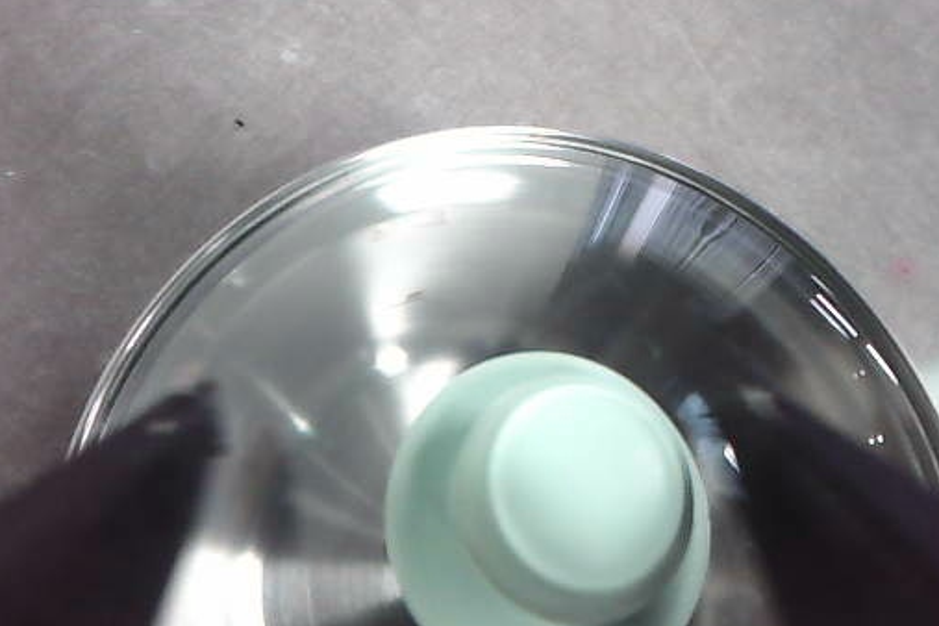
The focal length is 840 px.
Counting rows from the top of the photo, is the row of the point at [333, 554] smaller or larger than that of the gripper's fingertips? larger
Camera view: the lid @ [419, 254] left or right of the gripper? left
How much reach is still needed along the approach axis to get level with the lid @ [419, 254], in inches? 1.8 in
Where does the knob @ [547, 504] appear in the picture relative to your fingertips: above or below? below
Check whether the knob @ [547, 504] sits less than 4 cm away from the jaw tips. yep
